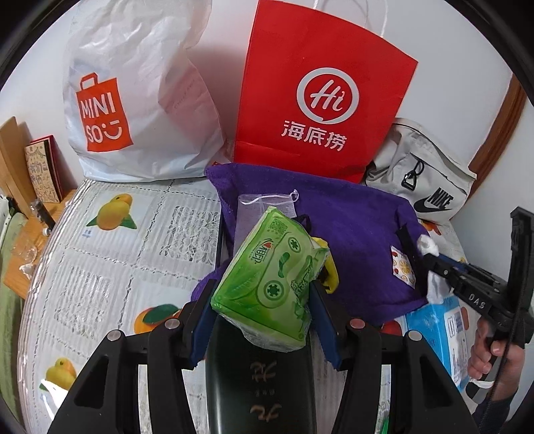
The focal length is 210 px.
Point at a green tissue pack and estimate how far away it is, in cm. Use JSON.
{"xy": [270, 280], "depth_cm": 10.1}
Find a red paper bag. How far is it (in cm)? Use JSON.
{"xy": [320, 99], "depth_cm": 22.3}
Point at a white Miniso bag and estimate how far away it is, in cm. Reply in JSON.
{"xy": [133, 99], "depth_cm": 14.2}
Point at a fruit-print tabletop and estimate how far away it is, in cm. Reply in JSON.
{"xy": [110, 267], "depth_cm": 18.8}
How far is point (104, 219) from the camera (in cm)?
22.0
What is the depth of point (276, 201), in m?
0.260
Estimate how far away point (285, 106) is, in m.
0.238
